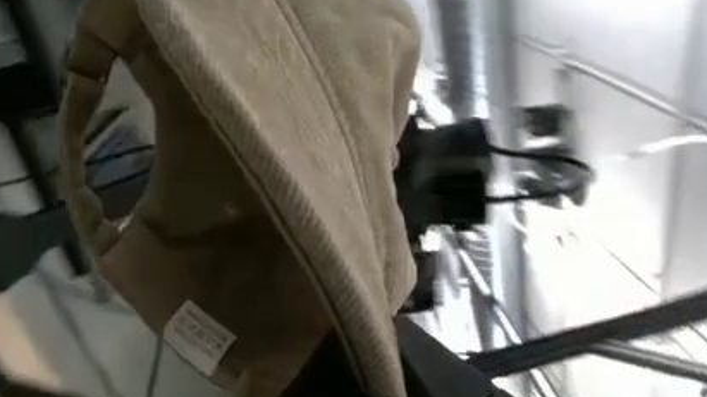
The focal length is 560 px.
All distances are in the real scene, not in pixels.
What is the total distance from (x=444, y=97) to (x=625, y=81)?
6.947 ft

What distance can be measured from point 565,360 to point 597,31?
10.766 feet

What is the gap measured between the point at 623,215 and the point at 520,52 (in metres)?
1.59

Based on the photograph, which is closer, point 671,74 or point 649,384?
point 671,74

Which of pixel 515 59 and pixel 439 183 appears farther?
pixel 515 59

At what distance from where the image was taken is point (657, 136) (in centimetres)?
323.7

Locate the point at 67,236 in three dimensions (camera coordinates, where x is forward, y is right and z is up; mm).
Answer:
(626, -333, -44)

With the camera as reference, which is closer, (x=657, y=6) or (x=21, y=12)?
(x=21, y=12)

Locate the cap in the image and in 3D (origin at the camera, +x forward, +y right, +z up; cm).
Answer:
(255, 165), at (8.1, -1.4, 0.5)

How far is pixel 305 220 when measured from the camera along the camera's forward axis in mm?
80

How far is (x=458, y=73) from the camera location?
16.622ft

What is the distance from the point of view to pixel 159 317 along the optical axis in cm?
13.5

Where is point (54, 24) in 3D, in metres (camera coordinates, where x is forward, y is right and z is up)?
(0.912, -0.498, 0.288)

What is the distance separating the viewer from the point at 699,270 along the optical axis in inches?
121.84

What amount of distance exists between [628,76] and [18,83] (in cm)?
331.3

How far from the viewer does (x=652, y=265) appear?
11.387ft

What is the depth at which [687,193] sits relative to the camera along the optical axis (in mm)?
3086

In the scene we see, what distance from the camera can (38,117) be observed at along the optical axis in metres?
0.89
